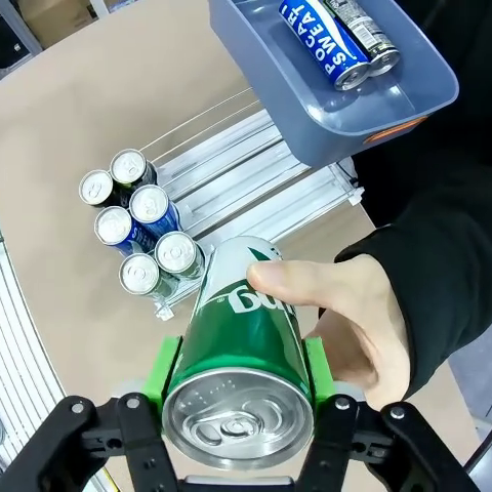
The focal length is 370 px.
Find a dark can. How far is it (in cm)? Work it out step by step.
Pixel: (130, 169)
Edge pixels: (120, 185), (146, 159)
Size in the image = √((146 - 120)² + (185 - 159)²) = 37 px
Actual size ≈ 5.0 cm
Distance from the camera = focal length × actual size / size in the image = 370 × 5.0 / 37 = 50.0 cm
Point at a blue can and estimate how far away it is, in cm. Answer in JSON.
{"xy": [331, 45], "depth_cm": 34.8}
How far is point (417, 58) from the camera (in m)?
0.34
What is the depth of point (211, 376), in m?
0.12
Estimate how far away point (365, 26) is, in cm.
34.7
